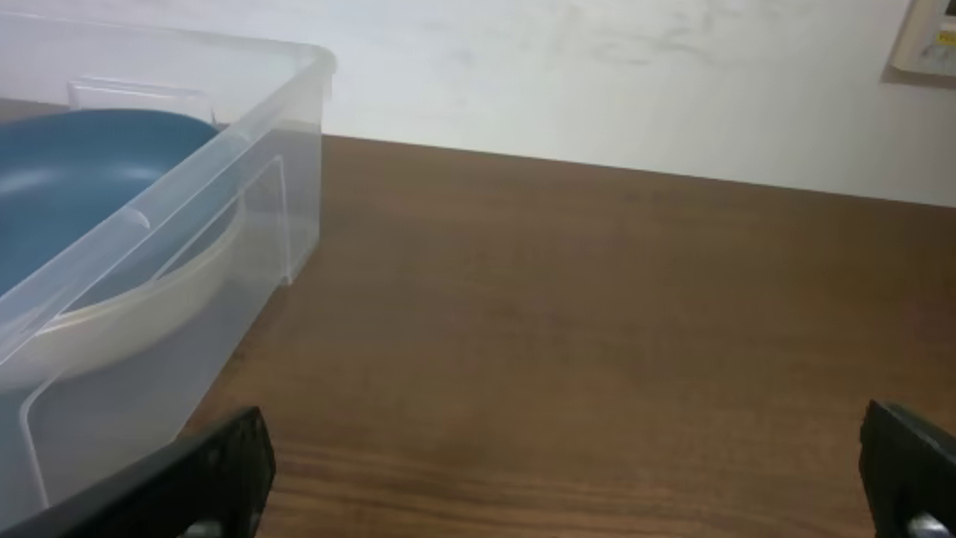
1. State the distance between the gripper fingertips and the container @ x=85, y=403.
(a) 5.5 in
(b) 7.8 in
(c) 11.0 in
(b)
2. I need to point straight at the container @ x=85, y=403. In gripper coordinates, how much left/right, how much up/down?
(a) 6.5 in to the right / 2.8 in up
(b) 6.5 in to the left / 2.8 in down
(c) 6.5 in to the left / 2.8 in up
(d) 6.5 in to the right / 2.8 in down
(b)
